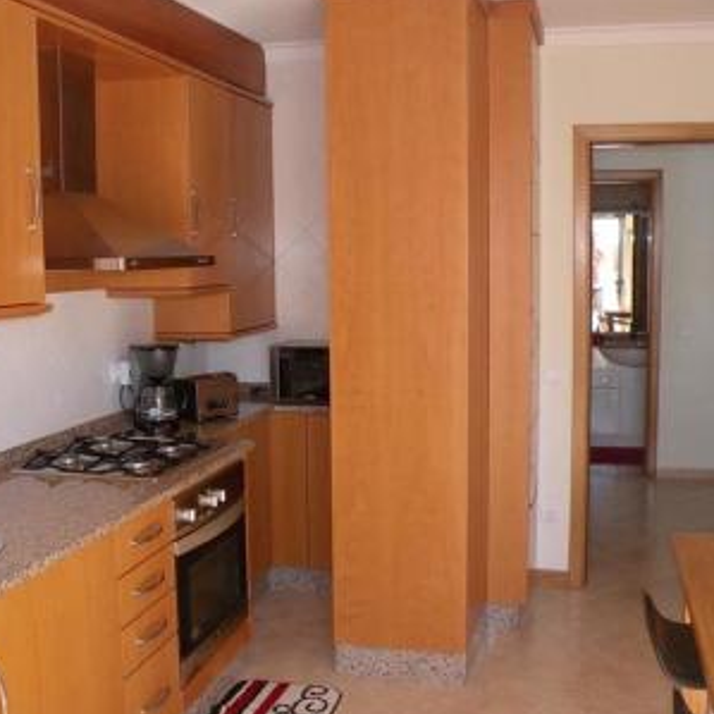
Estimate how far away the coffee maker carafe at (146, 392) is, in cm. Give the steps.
Edge pixels: (150, 342), (150, 432)
Real size ≈ 35.9 cm
Apparent size = 432 - 342 = 90 px
Focal length ≈ 990 px
Depth = focal length × real size / apparent size = 990 × 35.9 / 90 = 394.9 cm
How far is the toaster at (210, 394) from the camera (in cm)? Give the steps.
Edge pixels: (175, 396), (240, 396)
Real size ≈ 26.6 cm
Apparent size = 240 - 175 = 65 px
Depth = focal length × real size / apparent size = 990 × 26.6 / 65 = 405.1 cm
